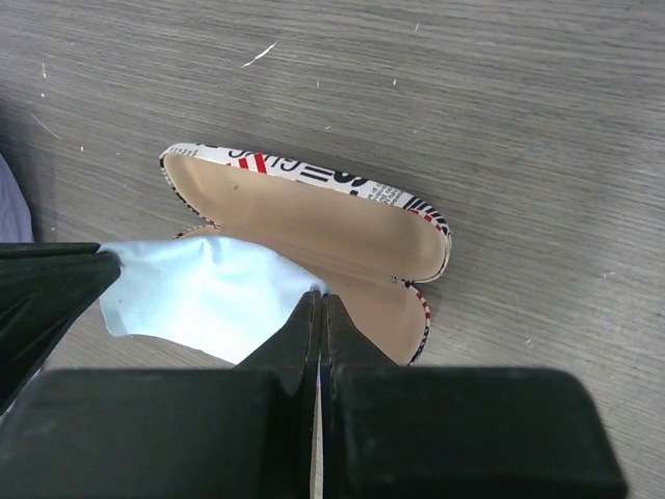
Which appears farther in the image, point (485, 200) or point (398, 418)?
point (485, 200)

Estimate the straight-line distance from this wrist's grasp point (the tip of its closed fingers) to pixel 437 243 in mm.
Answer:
63

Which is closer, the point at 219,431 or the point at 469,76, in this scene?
the point at 219,431

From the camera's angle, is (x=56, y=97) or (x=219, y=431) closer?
(x=219, y=431)

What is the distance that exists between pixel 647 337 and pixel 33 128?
0.421 metres

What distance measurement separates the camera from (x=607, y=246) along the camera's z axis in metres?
0.184

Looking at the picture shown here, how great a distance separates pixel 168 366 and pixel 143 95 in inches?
7.50

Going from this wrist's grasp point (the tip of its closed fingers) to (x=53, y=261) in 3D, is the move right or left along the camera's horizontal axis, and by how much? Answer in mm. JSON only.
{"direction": "left", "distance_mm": 106}

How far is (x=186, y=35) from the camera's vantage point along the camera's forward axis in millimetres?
253

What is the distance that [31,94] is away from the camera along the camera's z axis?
0.311 meters

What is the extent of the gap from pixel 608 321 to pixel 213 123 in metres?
0.241

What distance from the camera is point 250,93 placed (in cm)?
24.1

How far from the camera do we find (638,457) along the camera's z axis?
19.1 cm

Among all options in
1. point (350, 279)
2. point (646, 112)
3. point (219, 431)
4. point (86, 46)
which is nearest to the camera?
point (219, 431)

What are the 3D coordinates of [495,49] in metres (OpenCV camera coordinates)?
(0.079, -0.096, 0.190)

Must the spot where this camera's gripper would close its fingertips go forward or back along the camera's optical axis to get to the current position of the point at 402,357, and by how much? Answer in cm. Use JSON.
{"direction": "forward", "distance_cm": 4.3}

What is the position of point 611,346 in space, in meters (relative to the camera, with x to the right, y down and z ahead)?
(0.133, 0.043, 0.189)

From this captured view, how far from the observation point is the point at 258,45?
0.772ft

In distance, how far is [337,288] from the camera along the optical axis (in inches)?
8.98

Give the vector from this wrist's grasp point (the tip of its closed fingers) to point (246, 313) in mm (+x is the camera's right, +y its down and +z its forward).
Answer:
(-32, 7, 24)

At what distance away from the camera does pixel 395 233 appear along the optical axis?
203mm

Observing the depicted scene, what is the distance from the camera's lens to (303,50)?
0.739ft

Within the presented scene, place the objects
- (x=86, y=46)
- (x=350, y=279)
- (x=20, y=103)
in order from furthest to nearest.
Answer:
(x=20, y=103), (x=86, y=46), (x=350, y=279)

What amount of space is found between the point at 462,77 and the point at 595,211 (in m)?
0.088

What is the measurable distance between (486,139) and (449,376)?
18.8cm

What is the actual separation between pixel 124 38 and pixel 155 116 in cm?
5.8

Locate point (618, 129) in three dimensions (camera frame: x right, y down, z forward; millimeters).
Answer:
(128, -55, 177)
